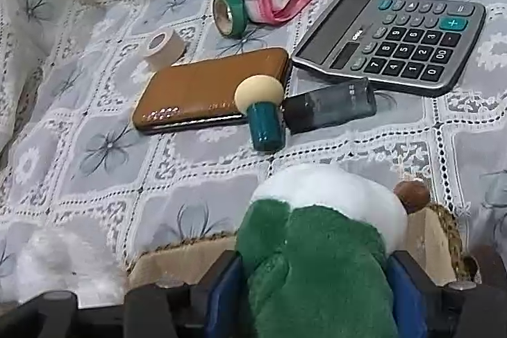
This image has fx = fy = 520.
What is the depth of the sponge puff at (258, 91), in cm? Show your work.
Actual size ≈ 3.9 cm
Endpoints: (234, 98), (282, 86)
Size in pixels = √((282 − 234)² + (98 − 86)²) = 49 px
Distance from the camera = focal length × actual size ÷ size in pixels = 520 × 3.9 ÷ 49 = 41.4 cm
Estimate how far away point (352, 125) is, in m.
0.390
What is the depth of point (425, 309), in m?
0.098
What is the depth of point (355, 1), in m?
0.492
